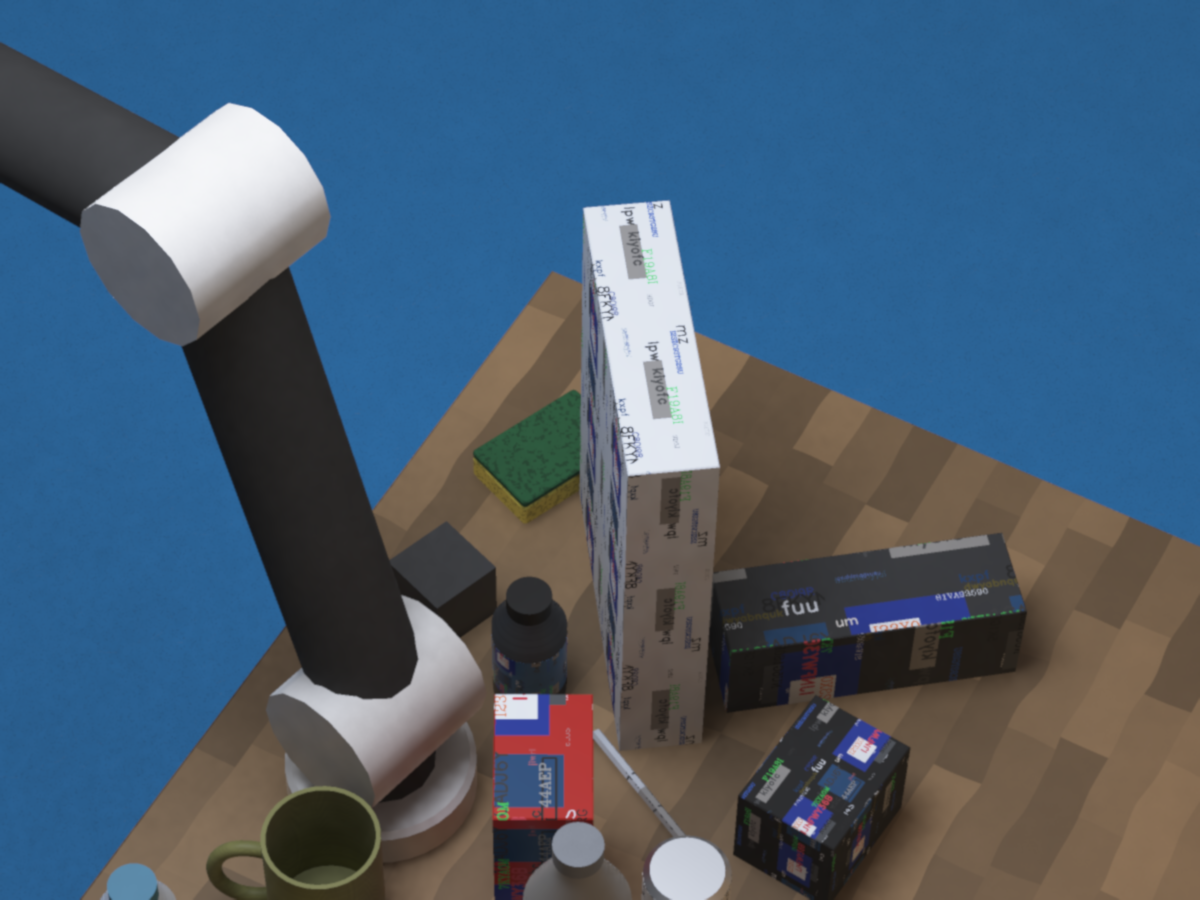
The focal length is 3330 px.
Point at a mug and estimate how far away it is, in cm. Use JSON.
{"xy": [310, 850], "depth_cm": 211.4}
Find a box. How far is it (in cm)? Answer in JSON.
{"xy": [646, 474], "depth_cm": 196.3}
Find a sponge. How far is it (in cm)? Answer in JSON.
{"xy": [535, 459], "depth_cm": 231.1}
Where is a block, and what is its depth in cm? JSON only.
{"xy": [448, 578], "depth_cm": 221.6}
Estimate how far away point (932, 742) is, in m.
2.201
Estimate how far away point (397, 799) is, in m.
2.127
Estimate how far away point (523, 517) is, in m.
2.301
